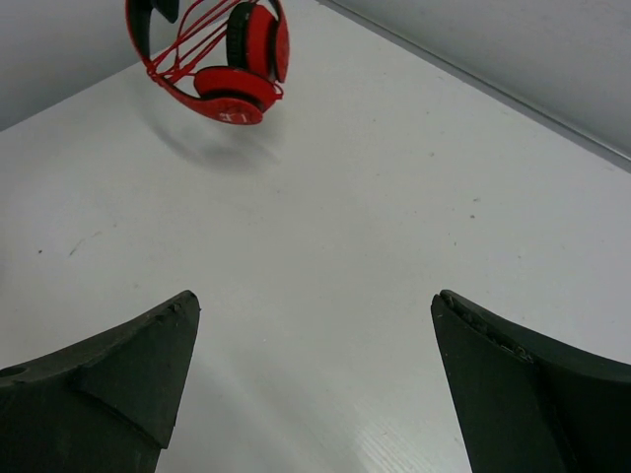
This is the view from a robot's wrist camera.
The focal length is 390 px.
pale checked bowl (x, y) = not found
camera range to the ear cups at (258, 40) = 15.5 inches
